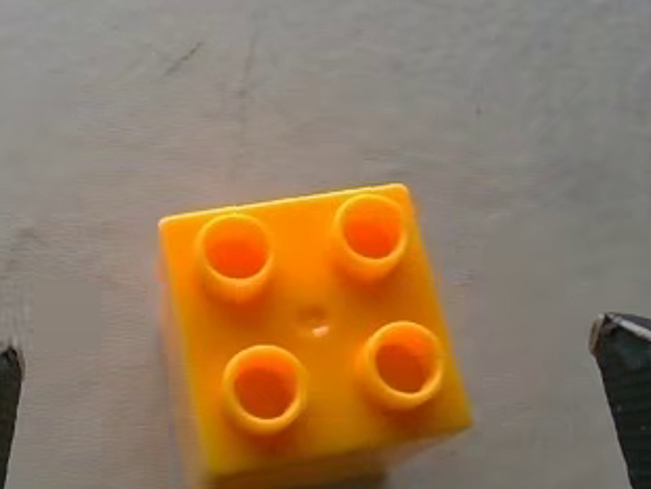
**Guess how far the yellow brick at (312, 338) is from the lens.
[A] 9.4 centimetres
[B] 2.0 centimetres
[C] 5.6 centimetres
[D] 3.3 centimetres**
[A]

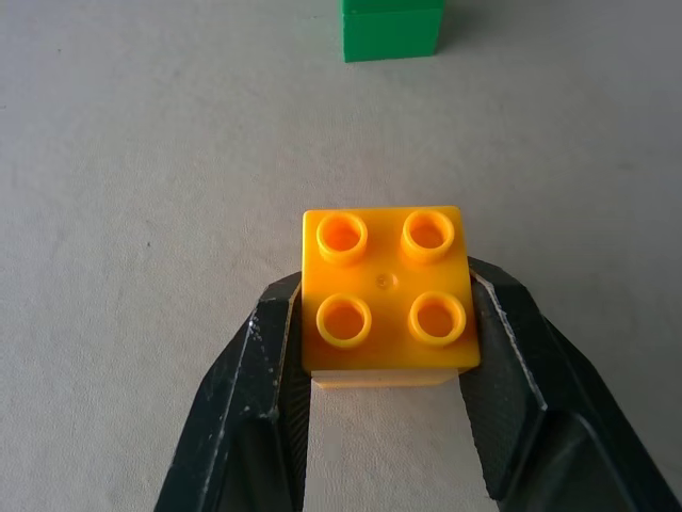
**Guess how far the yellow cube at (383, 294) is from the lens.
[A] 12.4 centimetres
[B] 19.1 centimetres
[C] 29.4 centimetres
[D] 8.0 centimetres**
[D]

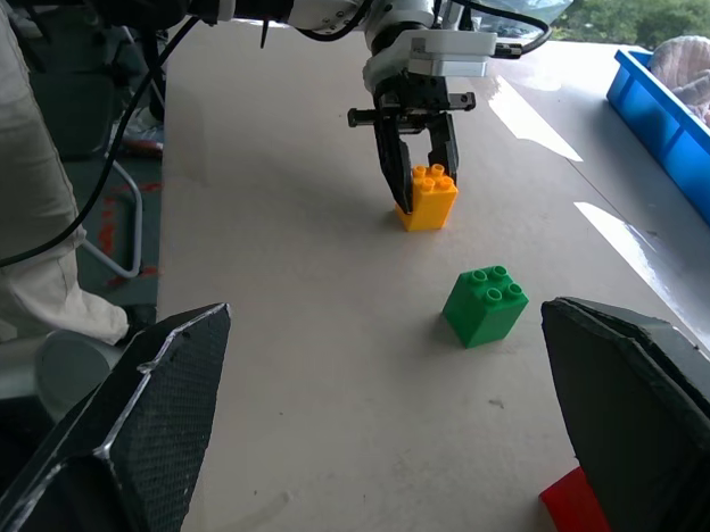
**Guess how far the green cube at (484, 305) is from the lens.
[A] 13.5 centimetres
[B] 24.2 centimetres**
[B]

